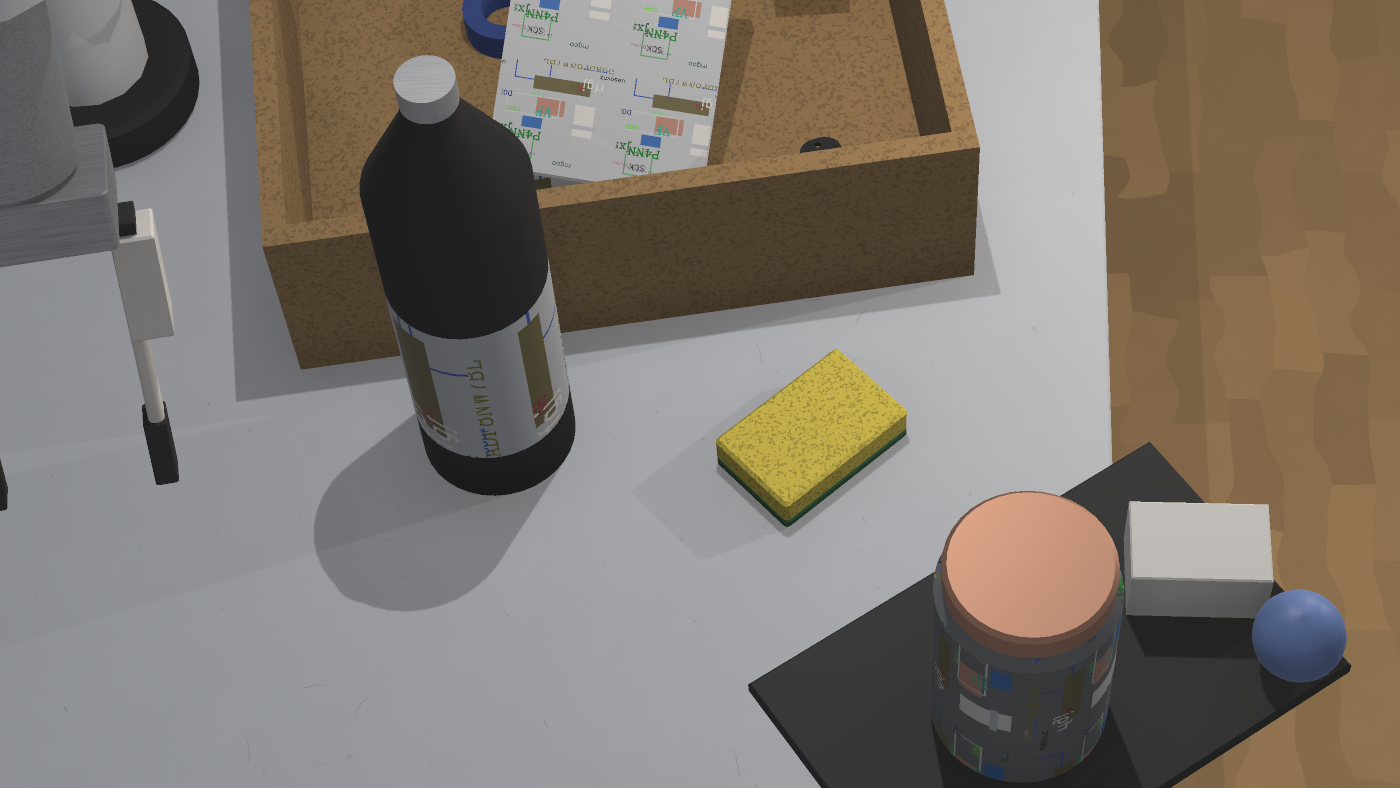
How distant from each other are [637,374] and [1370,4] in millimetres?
1426

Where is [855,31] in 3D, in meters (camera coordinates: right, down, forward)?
(0.098, -0.228, 1.723)

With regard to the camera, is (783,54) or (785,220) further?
(783,54)

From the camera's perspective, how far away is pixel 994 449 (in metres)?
1.549

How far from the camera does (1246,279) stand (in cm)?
258.5

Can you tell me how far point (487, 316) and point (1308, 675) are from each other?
470 mm

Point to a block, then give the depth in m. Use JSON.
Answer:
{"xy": [1197, 559], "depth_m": 1.185}

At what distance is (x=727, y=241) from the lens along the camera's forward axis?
5.113 feet

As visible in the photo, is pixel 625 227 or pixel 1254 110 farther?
pixel 1254 110

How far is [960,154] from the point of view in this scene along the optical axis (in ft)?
4.990

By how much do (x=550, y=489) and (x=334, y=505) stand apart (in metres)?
0.123

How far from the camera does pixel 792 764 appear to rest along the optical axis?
144.7cm

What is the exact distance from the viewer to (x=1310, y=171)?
8.701 feet

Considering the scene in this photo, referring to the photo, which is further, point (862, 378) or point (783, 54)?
point (783, 54)

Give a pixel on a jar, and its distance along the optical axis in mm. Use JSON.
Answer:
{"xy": [1024, 636], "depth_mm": 1065}

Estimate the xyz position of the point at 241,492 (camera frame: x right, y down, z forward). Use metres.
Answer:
(-0.261, 0.056, 1.561)

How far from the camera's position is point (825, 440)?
1.530 meters

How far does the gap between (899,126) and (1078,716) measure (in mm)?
631

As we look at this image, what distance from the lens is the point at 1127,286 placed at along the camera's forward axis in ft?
8.493
